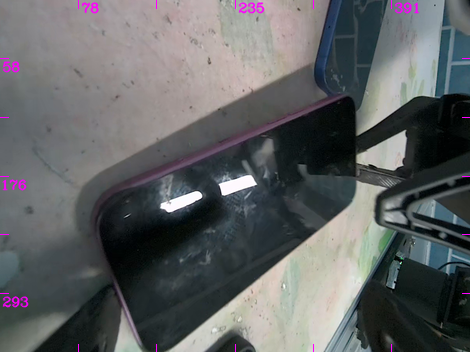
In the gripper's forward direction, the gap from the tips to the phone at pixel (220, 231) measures 2.6cm.
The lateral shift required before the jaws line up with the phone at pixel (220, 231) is 0.7cm to the left.
